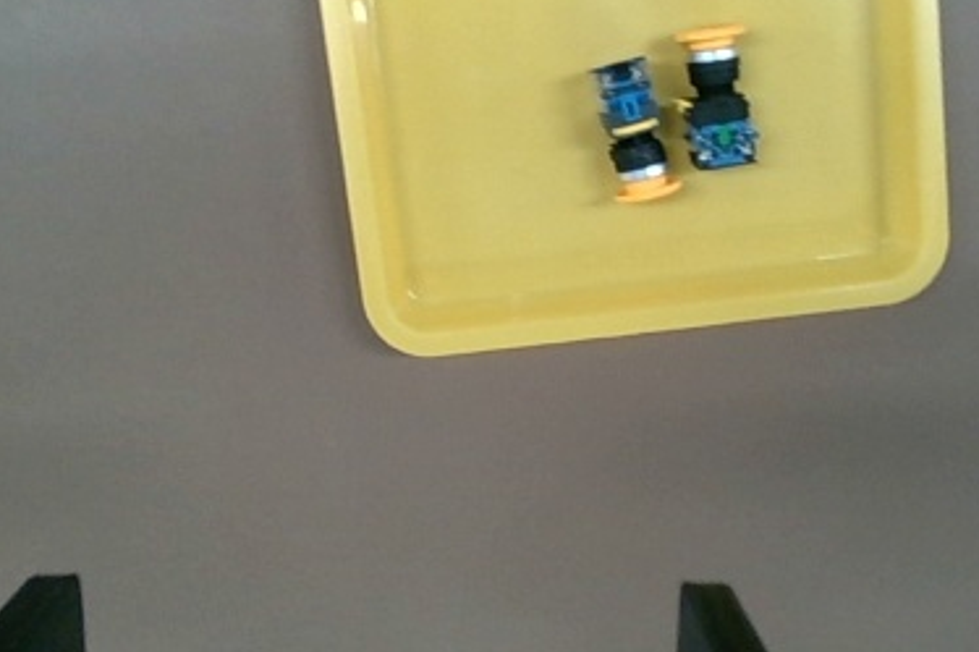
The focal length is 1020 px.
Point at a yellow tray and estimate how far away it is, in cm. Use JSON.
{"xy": [477, 129], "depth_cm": 59.3}
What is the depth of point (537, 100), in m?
0.590
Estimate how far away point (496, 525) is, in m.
0.632
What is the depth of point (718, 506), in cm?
62.5
